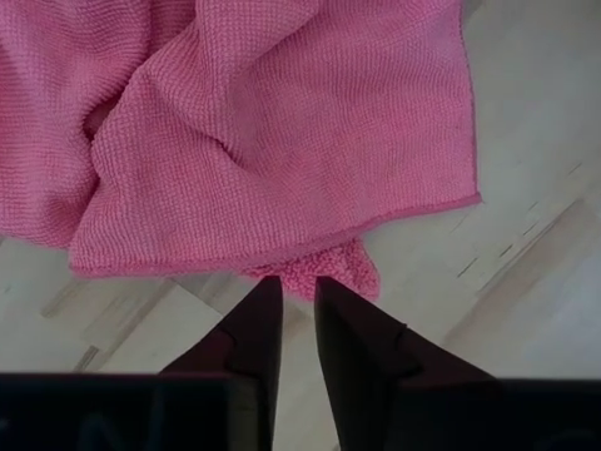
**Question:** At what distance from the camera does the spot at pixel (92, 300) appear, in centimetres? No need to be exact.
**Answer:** Approximately 18 cm.

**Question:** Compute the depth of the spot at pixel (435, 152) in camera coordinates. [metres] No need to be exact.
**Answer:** Approximately 0.19 m.

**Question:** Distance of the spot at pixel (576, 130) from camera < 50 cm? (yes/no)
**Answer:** Yes.

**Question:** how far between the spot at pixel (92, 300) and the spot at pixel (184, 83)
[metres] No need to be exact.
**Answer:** Approximately 0.11 m.

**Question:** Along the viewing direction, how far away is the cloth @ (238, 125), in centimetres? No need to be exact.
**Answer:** Approximately 15 cm.

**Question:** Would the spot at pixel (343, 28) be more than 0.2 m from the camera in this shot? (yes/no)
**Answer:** No.

